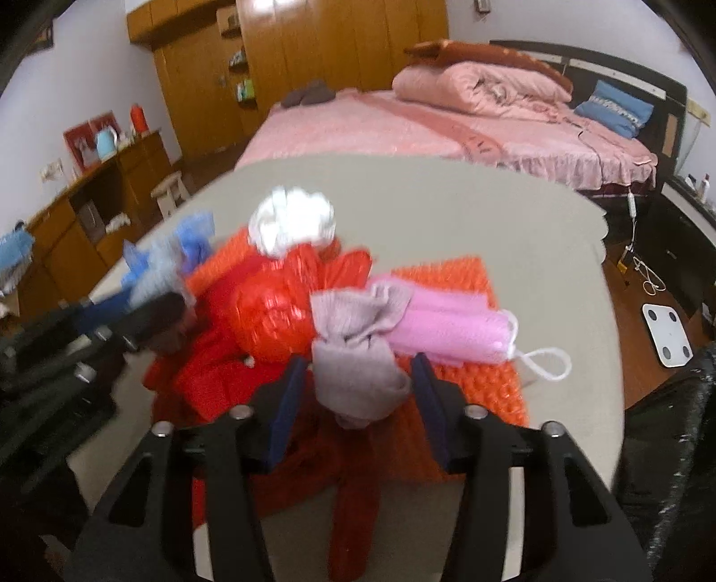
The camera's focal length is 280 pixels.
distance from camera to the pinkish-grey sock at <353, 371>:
113 millimeters
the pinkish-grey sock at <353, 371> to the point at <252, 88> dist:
3372 millimeters
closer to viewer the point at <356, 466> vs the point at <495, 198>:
the point at <356, 466>
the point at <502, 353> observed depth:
113 millimeters
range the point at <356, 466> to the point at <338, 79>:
3315 millimeters
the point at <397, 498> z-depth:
97 millimeters
